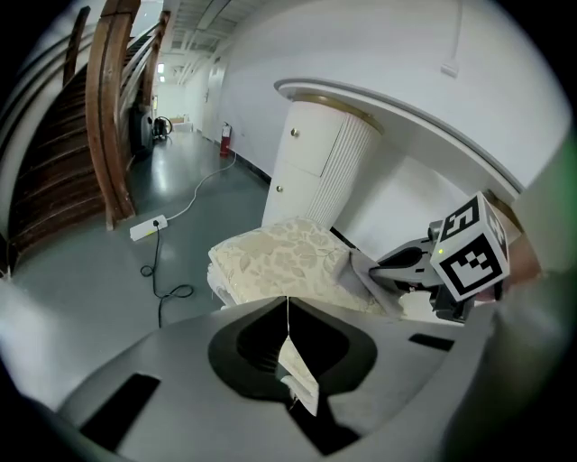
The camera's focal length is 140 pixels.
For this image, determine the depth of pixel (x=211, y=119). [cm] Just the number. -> 211
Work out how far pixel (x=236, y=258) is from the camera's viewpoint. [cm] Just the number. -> 19
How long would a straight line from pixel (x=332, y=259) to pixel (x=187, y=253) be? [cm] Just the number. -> 70
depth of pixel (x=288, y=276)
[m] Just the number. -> 0.19
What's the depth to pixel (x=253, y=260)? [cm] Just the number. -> 20
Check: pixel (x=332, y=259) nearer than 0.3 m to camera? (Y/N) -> Y
